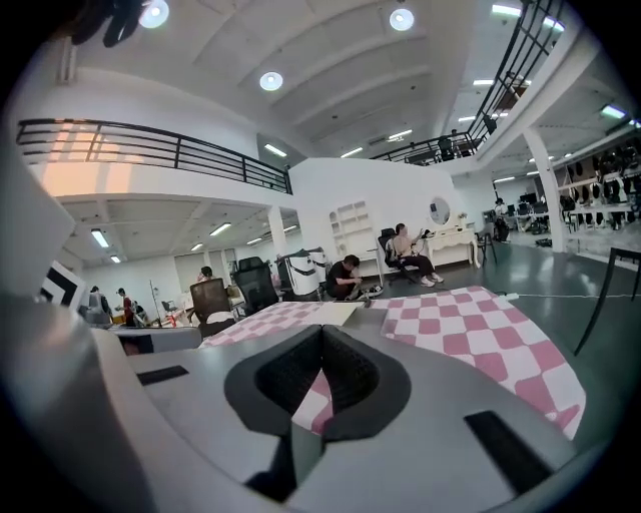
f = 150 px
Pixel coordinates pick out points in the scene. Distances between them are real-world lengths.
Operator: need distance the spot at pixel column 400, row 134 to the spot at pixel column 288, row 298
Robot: 7.88 m.
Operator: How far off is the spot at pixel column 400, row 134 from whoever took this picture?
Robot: 5.43 m.
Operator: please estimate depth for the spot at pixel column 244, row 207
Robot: 3.61 m.
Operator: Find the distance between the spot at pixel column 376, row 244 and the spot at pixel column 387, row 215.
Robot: 0.67 m.
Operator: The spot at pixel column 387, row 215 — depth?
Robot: 3.08 m.
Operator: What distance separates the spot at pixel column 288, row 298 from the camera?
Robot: 2.83 m.
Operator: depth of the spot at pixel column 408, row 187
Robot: 2.85 m.
